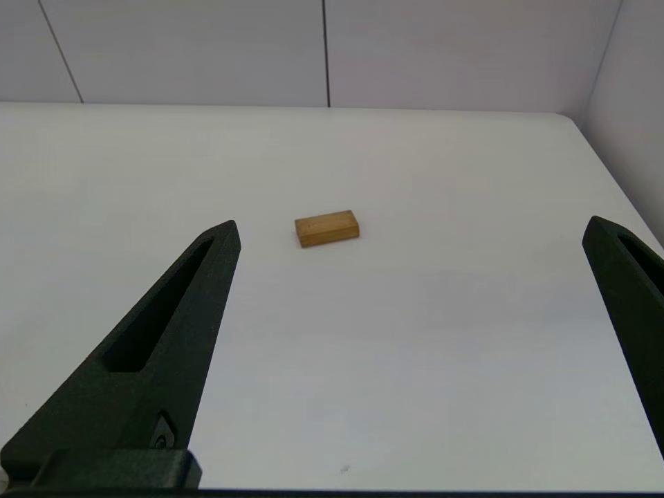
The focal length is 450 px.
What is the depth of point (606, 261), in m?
0.107
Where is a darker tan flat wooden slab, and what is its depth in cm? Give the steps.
Pixel: (326, 228)
Opposite edges: (297, 234), (357, 223)
Span in the image = sqrt((357 - 297)^2 + (234 - 223)^2) = 61 px
Actual span: about 6.2 cm
Distance = focal length * actual span / span in the image = 450 * 6.2 / 61 = 45.7 cm
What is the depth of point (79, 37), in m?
0.633
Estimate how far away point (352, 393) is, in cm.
32.9
